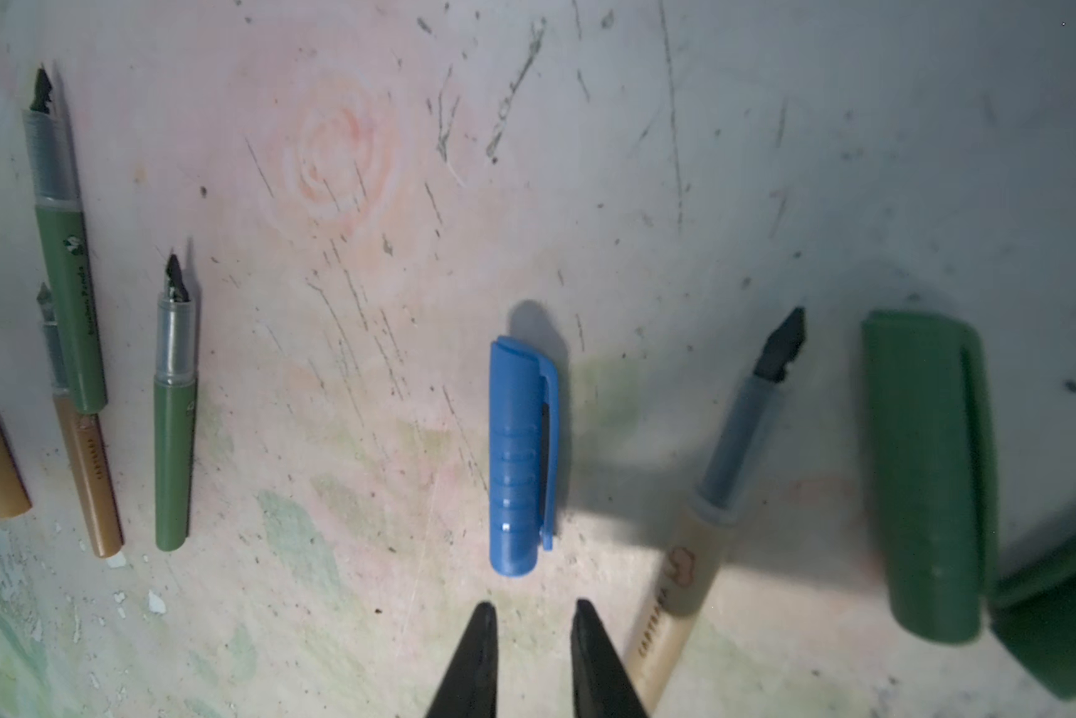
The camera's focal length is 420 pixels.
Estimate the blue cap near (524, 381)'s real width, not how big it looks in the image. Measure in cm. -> 1.7 centimeters or so.
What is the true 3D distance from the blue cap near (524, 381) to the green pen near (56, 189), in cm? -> Straight line: 19.6 centimeters.
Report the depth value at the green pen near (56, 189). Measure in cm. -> Roughly 15.9 centimeters from the viewpoint.
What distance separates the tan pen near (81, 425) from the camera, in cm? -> I'd say 19.0 centimeters.
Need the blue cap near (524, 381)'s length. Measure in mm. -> Roughly 58 millimeters.
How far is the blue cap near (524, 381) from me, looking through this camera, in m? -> Maybe 0.103 meters.
